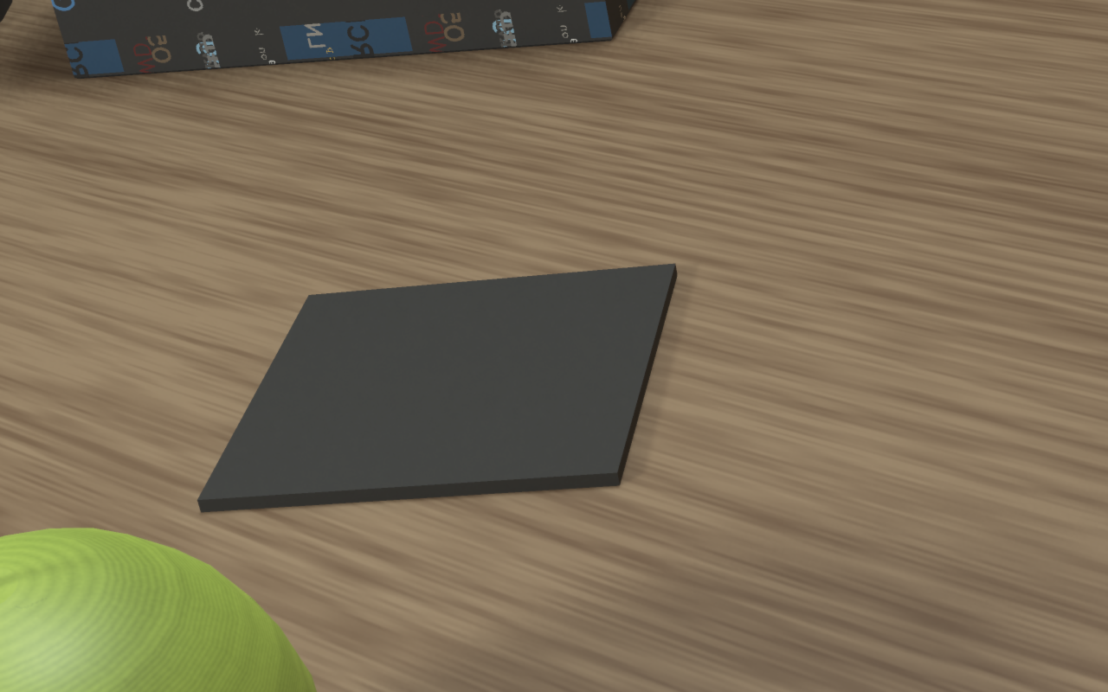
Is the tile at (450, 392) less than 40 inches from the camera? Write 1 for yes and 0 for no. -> 1
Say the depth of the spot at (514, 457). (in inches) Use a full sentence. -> From the lens, the spot at (514, 457) is about 18.4 inches away.
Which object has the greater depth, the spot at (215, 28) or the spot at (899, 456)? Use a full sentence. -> In terms of distance to the camera, between the spot at (215, 28) and the spot at (899, 456) the larger belongs to the spot at (215, 28).
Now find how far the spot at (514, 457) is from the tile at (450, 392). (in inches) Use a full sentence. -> The segment joining the tile at (450, 392) and the spot at (514, 457) has a length of 1.3 inches.
